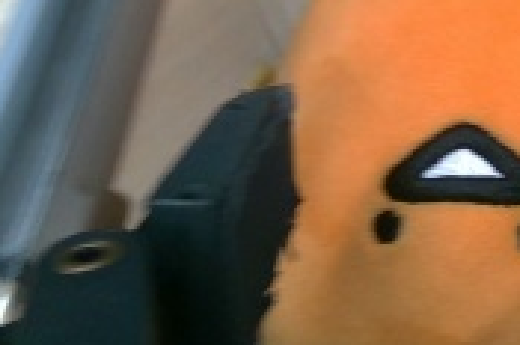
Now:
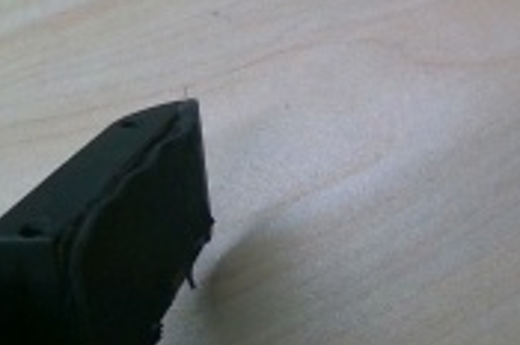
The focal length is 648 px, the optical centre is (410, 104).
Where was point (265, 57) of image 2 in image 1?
out of view
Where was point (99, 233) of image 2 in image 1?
on the gripper
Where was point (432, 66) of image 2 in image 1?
out of view
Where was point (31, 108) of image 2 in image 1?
out of view
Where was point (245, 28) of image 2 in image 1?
out of view
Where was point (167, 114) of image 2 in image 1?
on the gripper
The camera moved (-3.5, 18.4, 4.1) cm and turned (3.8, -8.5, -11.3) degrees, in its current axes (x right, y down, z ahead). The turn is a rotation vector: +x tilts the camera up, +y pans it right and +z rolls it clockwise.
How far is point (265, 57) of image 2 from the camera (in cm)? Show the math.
In image 1: out of view, so can't triangulate
Depth by eye ≈ 12.4 cm
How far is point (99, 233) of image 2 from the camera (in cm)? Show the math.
In image 1: it moves with the camera, so can't triangulate
Depth by eye ≈ 6.3 cm
